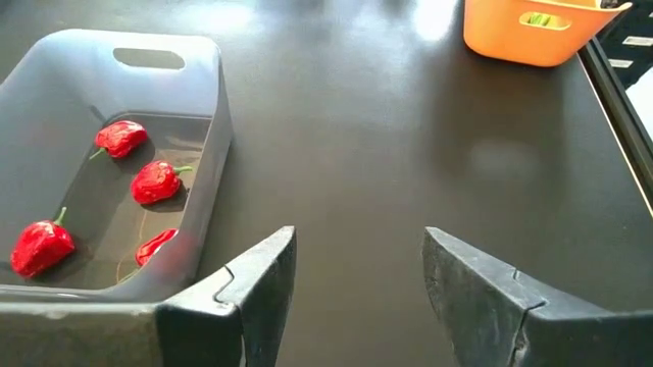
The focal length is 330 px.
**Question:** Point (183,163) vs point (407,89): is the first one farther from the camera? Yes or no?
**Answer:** no

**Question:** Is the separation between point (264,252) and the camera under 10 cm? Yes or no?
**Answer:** yes

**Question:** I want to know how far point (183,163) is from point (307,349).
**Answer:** 18.6 cm

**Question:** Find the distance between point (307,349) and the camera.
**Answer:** 22.2 cm

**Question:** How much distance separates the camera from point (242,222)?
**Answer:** 26.7 cm

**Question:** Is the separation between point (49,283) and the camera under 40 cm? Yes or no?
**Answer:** yes

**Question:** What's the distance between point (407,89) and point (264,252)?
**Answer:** 31.0 cm

